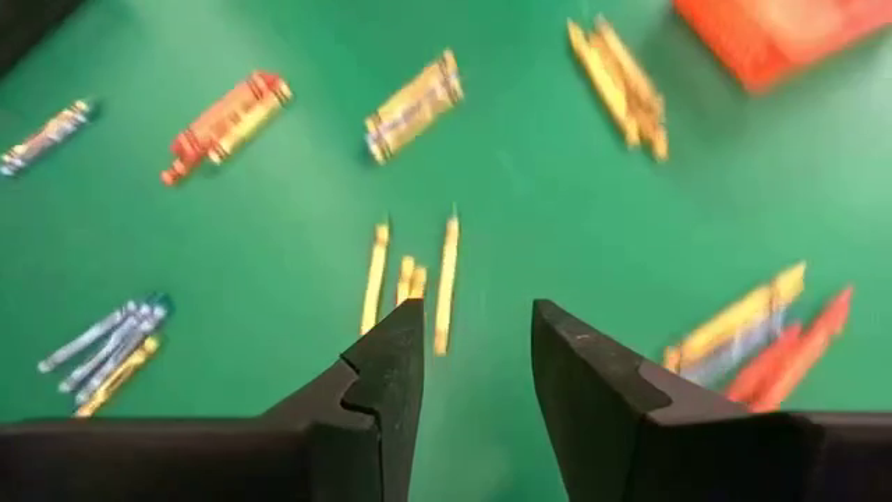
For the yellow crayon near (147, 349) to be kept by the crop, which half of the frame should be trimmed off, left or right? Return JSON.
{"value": "right"}
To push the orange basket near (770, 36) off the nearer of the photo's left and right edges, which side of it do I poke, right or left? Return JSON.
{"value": "left"}
